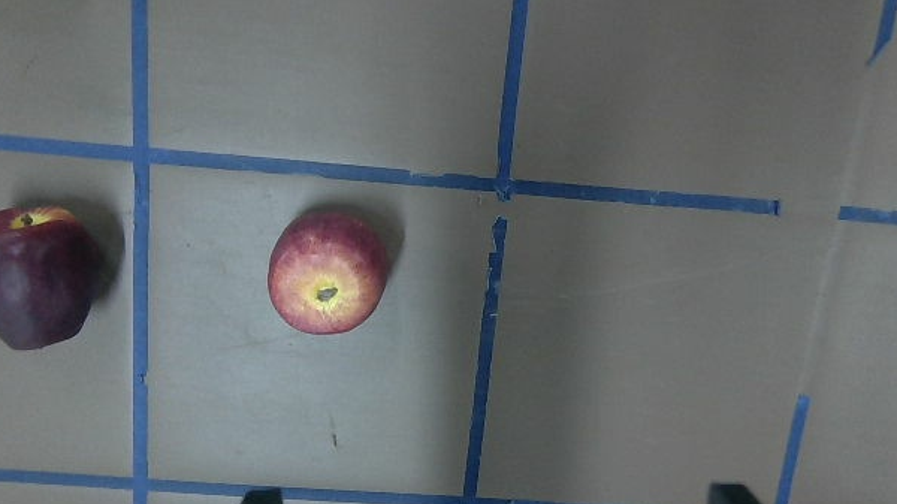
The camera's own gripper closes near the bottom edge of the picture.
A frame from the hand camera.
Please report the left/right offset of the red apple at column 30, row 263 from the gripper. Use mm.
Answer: left: 252
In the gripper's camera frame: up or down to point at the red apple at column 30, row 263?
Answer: up
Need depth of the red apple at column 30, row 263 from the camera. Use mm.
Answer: 404
